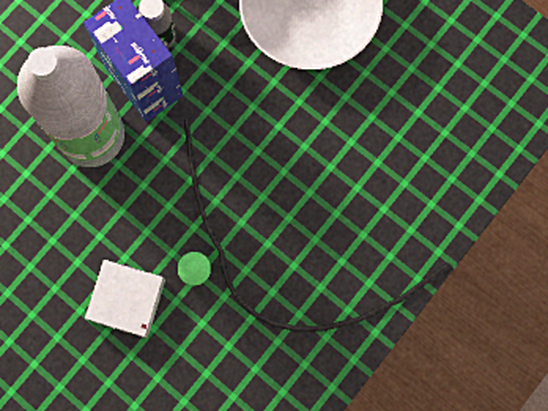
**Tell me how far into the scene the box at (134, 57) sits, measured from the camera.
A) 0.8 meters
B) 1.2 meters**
B

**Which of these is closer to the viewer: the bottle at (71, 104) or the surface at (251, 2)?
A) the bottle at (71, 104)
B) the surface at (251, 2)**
A

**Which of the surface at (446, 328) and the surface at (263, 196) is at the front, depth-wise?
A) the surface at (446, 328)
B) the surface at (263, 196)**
B

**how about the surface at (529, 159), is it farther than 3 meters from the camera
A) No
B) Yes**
A

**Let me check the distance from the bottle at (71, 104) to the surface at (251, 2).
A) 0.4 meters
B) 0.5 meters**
A

